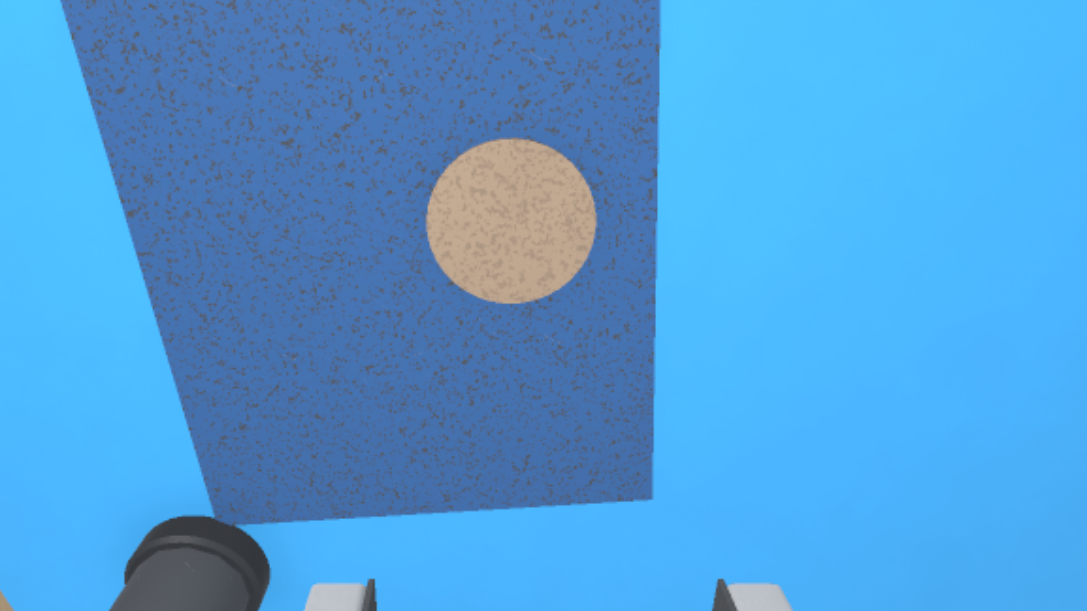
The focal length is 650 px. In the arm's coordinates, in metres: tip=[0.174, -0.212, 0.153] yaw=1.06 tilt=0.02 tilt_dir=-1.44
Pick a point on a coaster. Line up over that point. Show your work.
Coaster: pixel (511, 221)
Going straight down, the gripper lands at: (513, 242)
Offset right in the image ~ -0.001 m
Offset up in the image ~ 0.012 m
Image right, in the arm's axes = (cos(yaw), sin(yaw)) = (cos(1.06), sin(1.06)) = (0.489, 0.872)
Image up, in the arm's axes = (-sin(yaw), cos(yaw)) = (-0.872, 0.489)
Move = offset right * image right + offset up * image up = -0.001 * (0.489, 0.872) + 0.012 * (-0.872, 0.489) = (-0.011, 0.005) m
Target = tip + move = (0.174, -0.212) + (-0.011, 0.005) = (0.163, -0.207) m
Distance to move = sqrt((-0.011)**2 + 0.005**2) = 0.012 m
Already lined up (within 0.02 m)? 0.012 < 0.02, so yes
